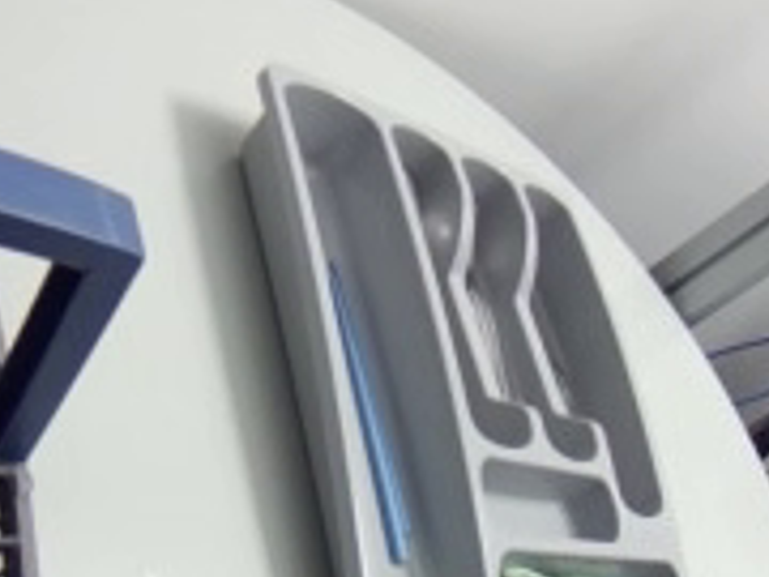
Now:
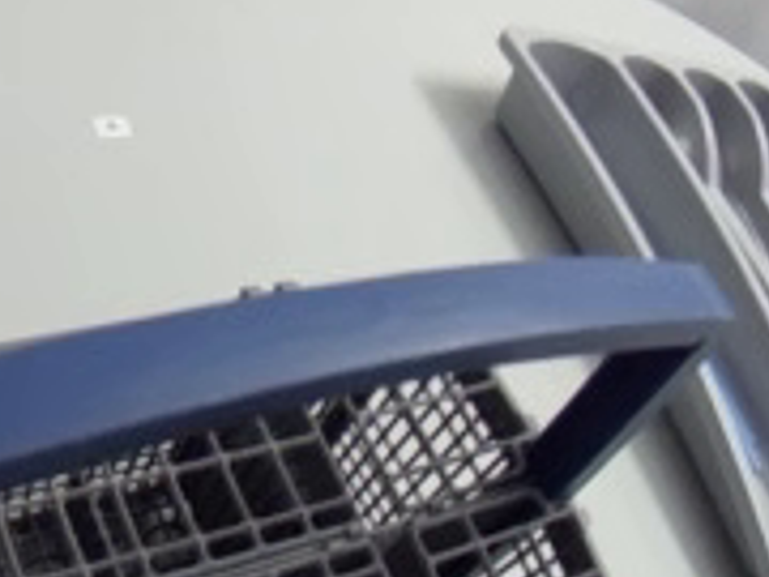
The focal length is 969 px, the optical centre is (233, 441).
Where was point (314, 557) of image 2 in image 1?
out of view
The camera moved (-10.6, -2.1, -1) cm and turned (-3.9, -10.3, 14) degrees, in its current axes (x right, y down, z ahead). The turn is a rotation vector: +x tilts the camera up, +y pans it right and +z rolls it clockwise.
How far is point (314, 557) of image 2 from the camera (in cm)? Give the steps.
In image 1: out of view, so can't triangulate
Depth by eye ≈ 23.2 cm
